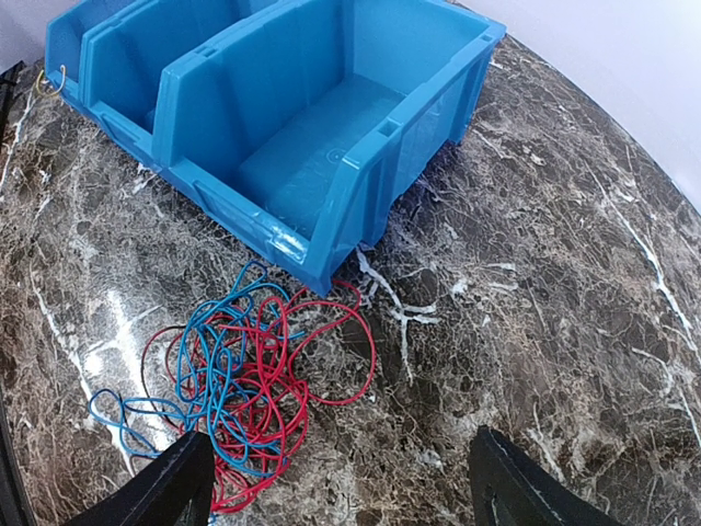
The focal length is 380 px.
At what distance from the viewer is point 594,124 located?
345 mm

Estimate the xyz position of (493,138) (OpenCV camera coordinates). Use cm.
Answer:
(14.7, -12.0, 32.7)

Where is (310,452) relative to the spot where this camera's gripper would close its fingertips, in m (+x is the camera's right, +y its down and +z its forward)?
(-0.019, 0.064, 0.118)

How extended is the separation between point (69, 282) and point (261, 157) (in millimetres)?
201

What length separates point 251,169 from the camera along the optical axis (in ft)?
1.00

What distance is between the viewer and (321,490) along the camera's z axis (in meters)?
0.20

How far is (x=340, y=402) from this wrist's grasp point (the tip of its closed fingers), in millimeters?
133

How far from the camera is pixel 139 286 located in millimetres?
262

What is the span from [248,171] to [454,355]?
0.711ft

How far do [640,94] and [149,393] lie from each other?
587mm

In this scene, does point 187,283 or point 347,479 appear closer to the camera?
point 347,479

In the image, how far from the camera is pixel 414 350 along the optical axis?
240mm

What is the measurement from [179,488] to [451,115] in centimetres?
30.3

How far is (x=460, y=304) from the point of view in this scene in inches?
9.99

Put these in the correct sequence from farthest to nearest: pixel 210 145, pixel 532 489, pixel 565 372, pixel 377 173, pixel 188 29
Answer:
pixel 188 29
pixel 210 145
pixel 565 372
pixel 377 173
pixel 532 489

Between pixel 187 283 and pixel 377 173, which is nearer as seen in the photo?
pixel 377 173

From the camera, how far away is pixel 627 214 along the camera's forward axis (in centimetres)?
29.0

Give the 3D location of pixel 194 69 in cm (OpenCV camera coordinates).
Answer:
(-9.4, -12.6, 20.9)

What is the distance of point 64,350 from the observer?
0.778 feet

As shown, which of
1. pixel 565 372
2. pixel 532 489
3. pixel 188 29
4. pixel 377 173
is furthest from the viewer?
pixel 188 29

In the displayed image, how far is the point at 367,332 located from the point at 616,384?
198 millimetres

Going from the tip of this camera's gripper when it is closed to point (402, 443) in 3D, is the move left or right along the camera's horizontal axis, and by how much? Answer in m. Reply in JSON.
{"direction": "right", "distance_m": 0.038}

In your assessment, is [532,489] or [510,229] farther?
[510,229]

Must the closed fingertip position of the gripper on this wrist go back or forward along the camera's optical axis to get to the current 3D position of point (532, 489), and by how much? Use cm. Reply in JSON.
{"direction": "back", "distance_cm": 3.2}

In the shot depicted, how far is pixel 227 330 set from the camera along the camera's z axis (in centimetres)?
24.6

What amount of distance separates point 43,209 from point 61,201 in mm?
26

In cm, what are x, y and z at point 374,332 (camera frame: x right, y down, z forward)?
(2.2, 4.5, 24.6)
